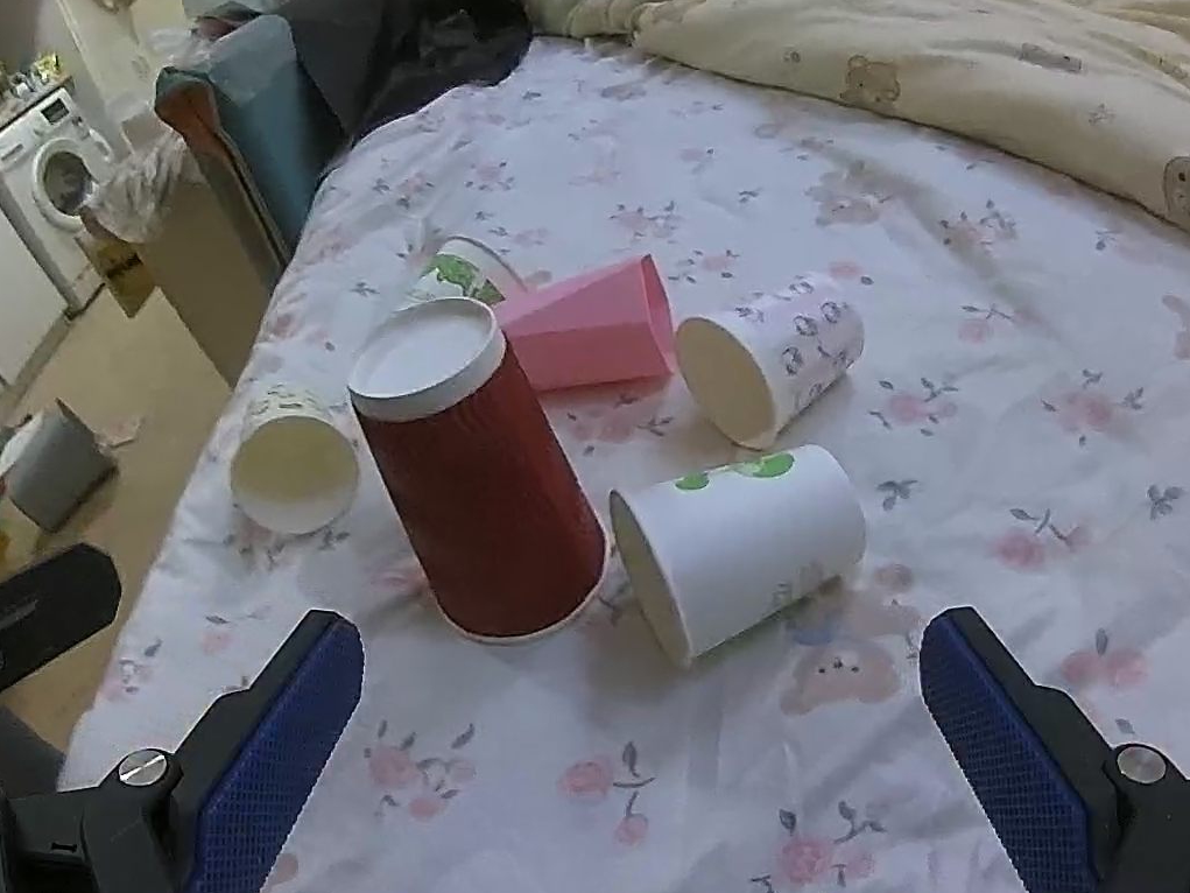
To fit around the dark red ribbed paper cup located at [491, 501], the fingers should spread 66 mm.
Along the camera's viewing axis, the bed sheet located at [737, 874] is 192 mm out.
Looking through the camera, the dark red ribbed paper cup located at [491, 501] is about 256 mm away.
